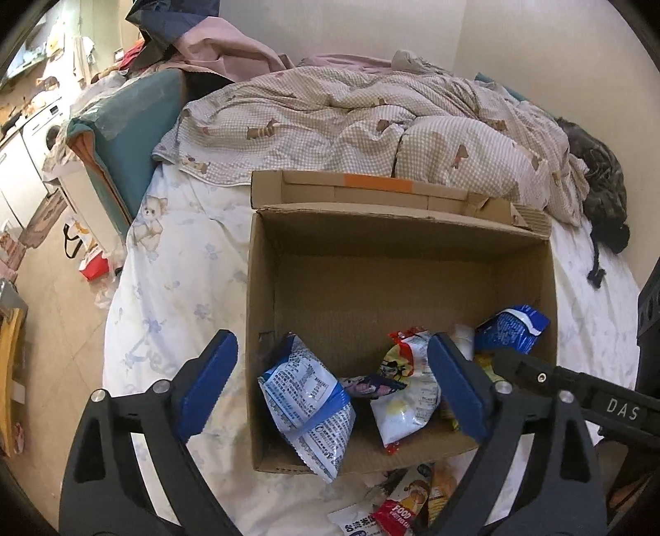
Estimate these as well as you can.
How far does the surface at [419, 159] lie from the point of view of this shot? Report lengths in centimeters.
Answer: 39.7
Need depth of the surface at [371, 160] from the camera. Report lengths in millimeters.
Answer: 438
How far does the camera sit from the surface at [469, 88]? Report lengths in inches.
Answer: 18.3
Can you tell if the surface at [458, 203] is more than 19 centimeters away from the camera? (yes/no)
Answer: yes
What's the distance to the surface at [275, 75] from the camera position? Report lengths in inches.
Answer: 19.3
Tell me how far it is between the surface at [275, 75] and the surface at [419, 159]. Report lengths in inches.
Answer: 16.5
